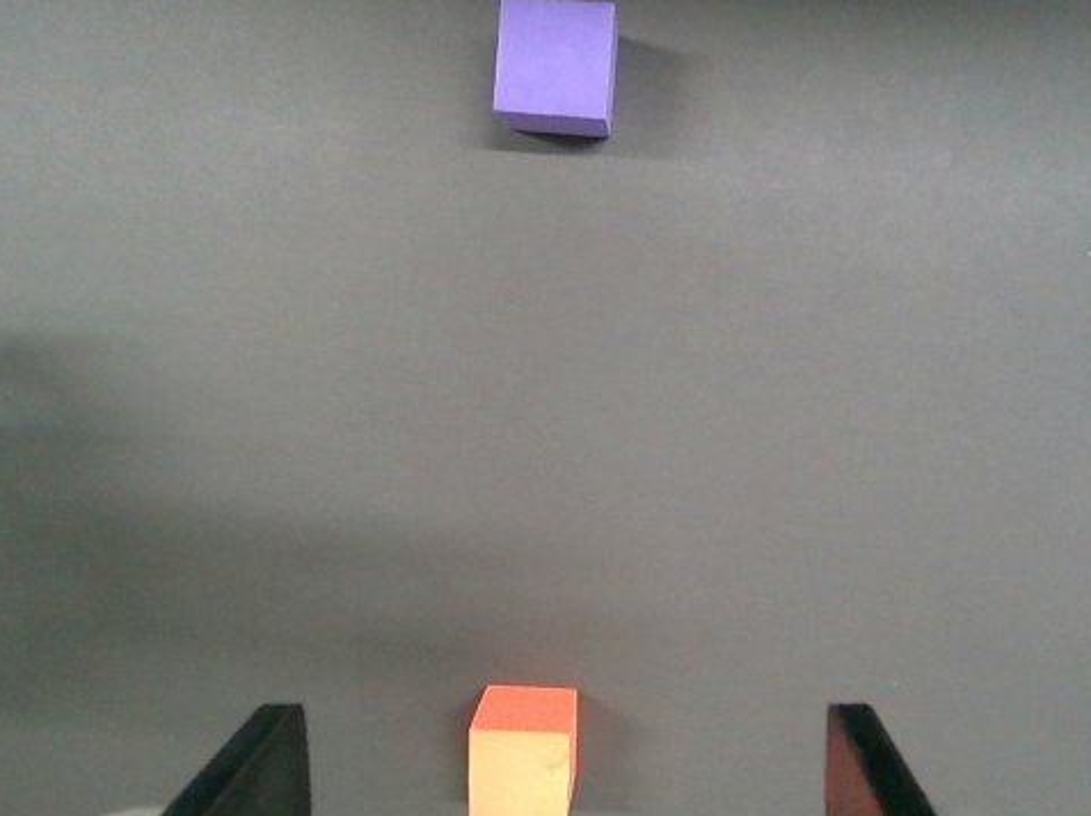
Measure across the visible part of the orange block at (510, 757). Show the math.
Actual span ~ 6.6 cm
Opposite edges: (466, 756), (576, 759)
Apparent span = sqrt((576 - 466)**2 + (759 - 756)**2) = 110 px
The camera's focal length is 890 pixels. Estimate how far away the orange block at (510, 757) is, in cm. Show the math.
Distance = focal length * actual span / apparent span = 890 * 6.6 / 110 = 53.4 cm
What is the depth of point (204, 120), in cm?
54.1
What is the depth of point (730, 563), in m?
0.566
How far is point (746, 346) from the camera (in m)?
0.547
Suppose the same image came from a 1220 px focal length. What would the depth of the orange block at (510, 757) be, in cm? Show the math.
Distance = focal length * actual span / apparent span = 1220 * 6.6 / 110 = 73.2 cm
